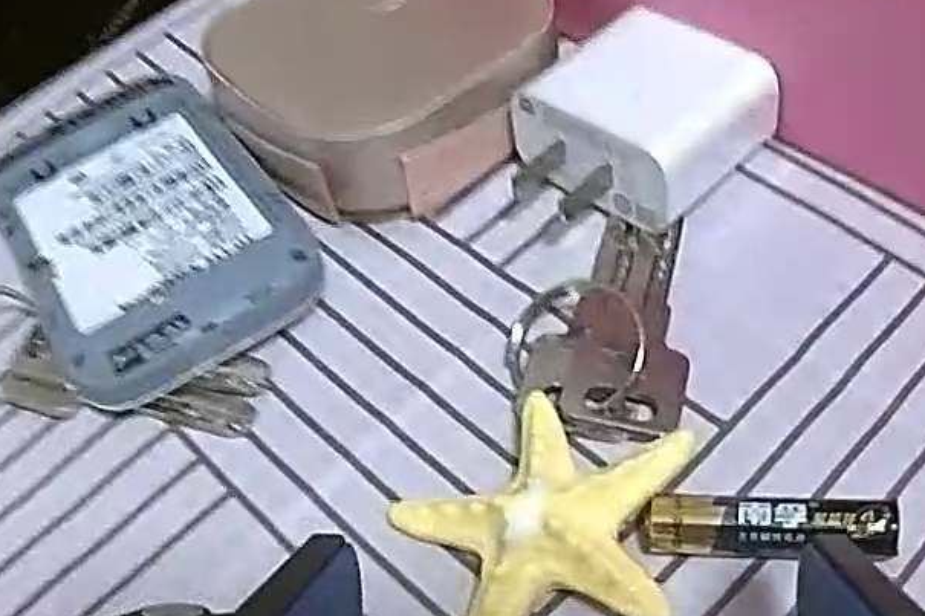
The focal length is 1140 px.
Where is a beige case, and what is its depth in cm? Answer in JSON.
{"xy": [379, 54], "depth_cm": 25.7}
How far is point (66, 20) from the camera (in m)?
0.756
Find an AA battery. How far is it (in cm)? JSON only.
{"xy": [777, 523], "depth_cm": 19.6}
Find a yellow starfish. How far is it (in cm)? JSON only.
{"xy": [548, 535], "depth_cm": 19.6}
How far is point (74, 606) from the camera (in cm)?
20.3
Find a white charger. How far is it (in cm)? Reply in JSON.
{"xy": [650, 115], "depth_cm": 24.0}
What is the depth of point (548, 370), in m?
0.224
